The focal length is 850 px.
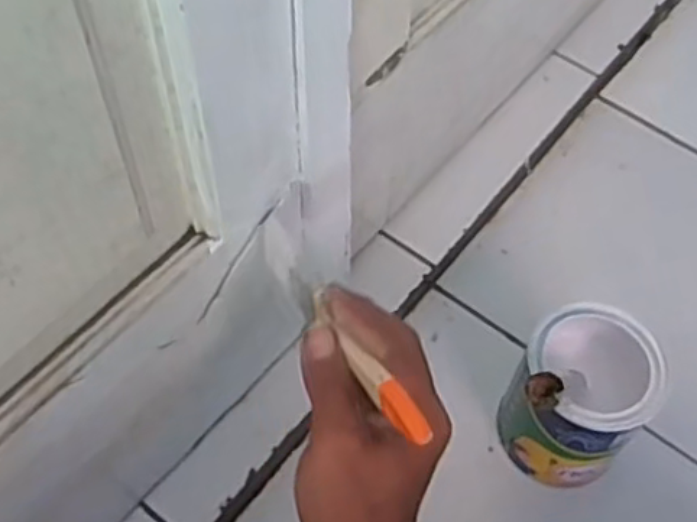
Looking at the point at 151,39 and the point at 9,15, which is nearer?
the point at 9,15

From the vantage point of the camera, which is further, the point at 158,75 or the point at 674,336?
the point at 674,336

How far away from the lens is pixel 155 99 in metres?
0.40

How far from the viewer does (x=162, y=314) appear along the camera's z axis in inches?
19.57

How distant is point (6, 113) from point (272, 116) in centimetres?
17.5

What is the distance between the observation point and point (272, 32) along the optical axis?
42.0cm

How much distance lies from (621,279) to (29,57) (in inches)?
23.72

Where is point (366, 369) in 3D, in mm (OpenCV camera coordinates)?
(9, 54, 430)

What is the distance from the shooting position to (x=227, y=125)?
439mm

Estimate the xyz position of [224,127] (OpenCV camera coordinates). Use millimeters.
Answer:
(-63, -68, 438)

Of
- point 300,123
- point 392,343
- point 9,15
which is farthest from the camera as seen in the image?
point 300,123

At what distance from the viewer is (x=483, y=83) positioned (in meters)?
0.75

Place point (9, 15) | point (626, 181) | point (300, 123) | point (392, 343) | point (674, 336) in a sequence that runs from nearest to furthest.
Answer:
point (9, 15) < point (392, 343) < point (300, 123) < point (674, 336) < point (626, 181)

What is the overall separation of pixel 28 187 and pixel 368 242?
433mm

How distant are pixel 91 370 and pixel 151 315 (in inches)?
1.74

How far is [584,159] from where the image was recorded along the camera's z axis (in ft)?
2.81

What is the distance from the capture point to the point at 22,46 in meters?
0.31

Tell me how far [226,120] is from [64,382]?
0.530 ft

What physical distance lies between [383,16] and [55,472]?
1.088 ft

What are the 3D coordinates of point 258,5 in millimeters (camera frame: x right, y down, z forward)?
(-42, -120, 397)

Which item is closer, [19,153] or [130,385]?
[19,153]

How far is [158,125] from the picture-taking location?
0.41 metres

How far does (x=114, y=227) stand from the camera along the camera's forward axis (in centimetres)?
41.7
